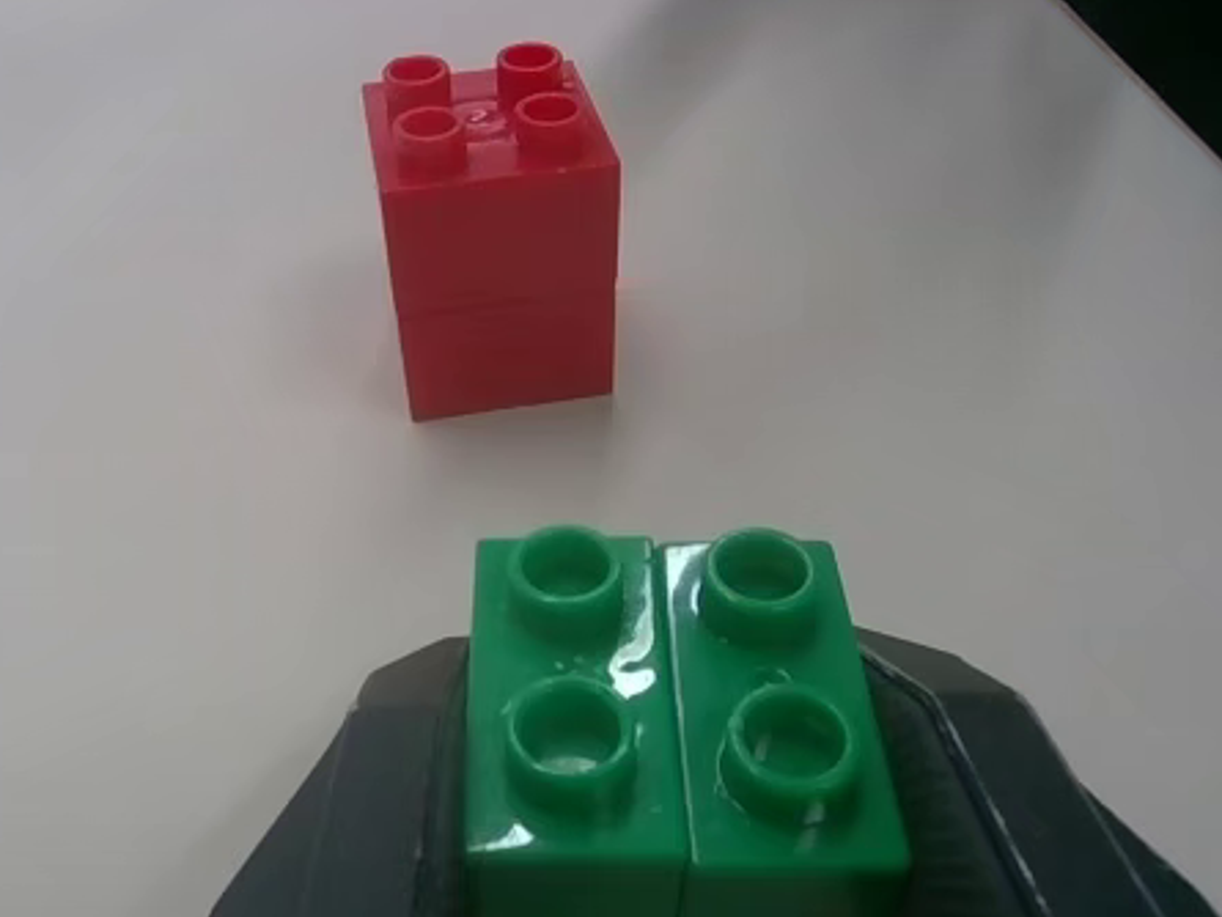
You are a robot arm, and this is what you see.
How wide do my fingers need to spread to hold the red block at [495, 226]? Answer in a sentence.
The red block at [495, 226] has a width of 3.2 centimeters.
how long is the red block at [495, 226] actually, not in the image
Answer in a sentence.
The true length of the red block at [495, 226], not its pixel size, is 5.0 centimeters.
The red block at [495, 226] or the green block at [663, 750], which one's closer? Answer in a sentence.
Depth-wise, of the green block at [663, 750] and the red block at [495, 226], the nearer is the green block.
